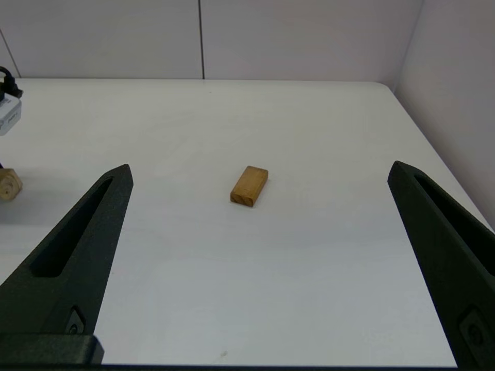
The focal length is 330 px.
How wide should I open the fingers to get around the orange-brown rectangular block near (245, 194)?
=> Close to 29 millimeters.
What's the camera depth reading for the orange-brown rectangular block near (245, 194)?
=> 368 millimeters, roughly.
